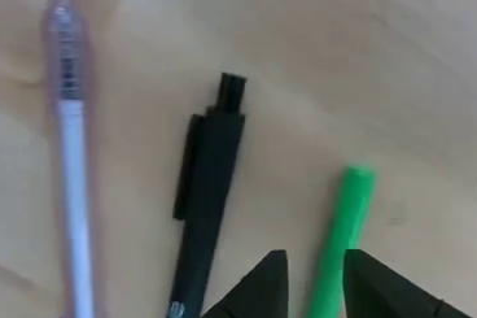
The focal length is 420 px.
Input: Tallying items from right to left across the image, does the green pen at (341, 222) get tallied before the black pen at (201, 196)?
Output: Yes.
Input: If a divider is placed between the green pen at (341, 222) and the black pen at (201, 196), on which side of it in the image does the black pen at (201, 196) end up, left or right?
Output: Left.
